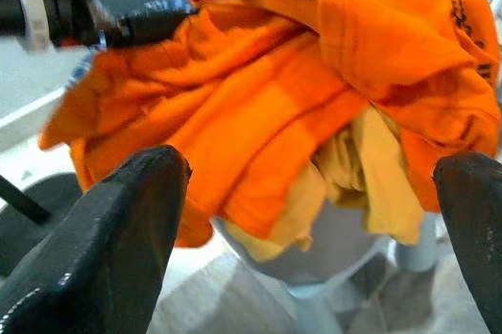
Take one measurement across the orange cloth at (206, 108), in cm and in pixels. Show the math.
Actual size ≈ 34.8 cm
Endpoints: (41, 135), (498, 63)
Size in the image = √((498 − 41)² + (135 − 63)²) = 463 px
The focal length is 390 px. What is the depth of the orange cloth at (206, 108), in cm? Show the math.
Depth = focal length × actual size / size in the image = 390 × 34.8 / 463 = 29.3 cm
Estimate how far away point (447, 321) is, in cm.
74.1
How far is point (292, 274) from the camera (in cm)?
48.9
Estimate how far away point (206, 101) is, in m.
0.265
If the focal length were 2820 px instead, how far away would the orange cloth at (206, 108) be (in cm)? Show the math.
Depth = focal length × actual size / size in the image = 2820 × 34.8 / 463 = 212.0 cm
